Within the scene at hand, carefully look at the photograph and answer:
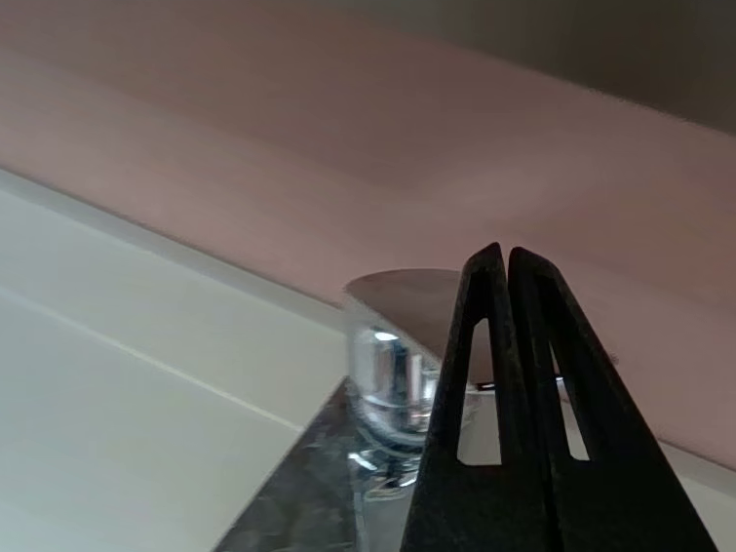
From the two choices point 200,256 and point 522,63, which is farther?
point 200,256

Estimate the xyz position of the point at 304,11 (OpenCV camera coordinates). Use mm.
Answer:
(-20, -89, 219)

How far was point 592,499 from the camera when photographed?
70 millimetres

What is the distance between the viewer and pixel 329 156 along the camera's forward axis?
0.812 feet

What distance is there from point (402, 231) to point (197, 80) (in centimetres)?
9.9

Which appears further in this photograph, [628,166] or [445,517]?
[628,166]

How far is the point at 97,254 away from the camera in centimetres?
34.0

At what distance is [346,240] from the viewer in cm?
26.8

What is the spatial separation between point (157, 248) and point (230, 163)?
0.07 meters

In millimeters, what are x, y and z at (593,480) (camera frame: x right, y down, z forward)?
(28, 25, 73)

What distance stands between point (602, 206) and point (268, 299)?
16.2 centimetres

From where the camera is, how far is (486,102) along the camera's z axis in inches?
7.97

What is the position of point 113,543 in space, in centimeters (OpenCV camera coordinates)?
(-11.1, 11.8, 29.2)

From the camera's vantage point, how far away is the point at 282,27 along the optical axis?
227mm

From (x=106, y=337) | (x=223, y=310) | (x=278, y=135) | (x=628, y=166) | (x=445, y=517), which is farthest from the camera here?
(x=106, y=337)

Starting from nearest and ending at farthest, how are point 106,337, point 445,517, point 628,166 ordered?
point 445,517, point 628,166, point 106,337

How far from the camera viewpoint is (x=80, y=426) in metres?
0.34

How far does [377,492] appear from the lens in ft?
0.60

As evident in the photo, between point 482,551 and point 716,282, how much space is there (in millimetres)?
164

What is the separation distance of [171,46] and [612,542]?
246 mm

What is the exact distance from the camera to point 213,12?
23.8 cm

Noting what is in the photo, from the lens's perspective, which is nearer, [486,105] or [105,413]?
[486,105]

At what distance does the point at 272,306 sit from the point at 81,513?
0.417 ft
